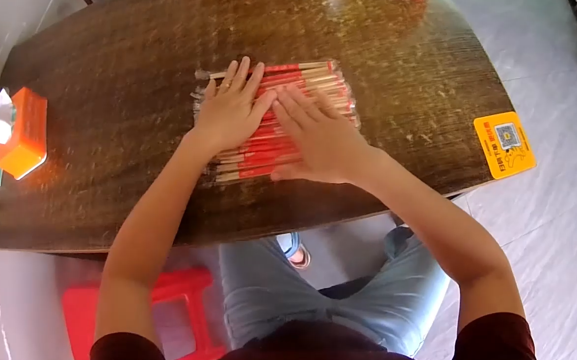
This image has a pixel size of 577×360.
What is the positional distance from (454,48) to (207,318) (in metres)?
0.984

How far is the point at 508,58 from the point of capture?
1.129 metres

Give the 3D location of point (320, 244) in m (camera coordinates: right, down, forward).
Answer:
(0.116, 0.243, 1.102)

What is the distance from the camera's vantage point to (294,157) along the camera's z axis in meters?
0.392

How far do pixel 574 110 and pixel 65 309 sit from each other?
2261mm

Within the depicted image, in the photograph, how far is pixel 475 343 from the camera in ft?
0.741

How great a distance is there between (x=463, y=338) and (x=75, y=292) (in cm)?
89.1

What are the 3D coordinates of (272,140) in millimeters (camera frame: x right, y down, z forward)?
(-22, -53, 402)

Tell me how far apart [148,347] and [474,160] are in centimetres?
46.3

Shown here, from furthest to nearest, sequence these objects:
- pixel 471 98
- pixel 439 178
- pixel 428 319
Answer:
pixel 428 319 → pixel 471 98 → pixel 439 178

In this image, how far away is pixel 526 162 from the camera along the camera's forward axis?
36.2cm

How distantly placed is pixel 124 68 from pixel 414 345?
0.774 meters

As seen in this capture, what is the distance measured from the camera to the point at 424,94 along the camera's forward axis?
1.340ft

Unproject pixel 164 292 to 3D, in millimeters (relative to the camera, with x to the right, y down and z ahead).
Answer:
(-409, 381, 890)

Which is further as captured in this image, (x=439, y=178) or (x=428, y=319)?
(x=428, y=319)

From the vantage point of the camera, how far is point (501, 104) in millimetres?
391

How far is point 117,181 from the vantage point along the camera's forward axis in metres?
0.409

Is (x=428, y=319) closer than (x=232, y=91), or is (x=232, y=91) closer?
(x=232, y=91)

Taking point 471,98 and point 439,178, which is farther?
point 471,98

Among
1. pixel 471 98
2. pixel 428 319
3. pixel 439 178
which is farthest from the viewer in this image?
pixel 428 319

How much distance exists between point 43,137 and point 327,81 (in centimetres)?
54.6

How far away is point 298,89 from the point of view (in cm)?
39.9

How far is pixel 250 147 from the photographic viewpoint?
1.309 ft
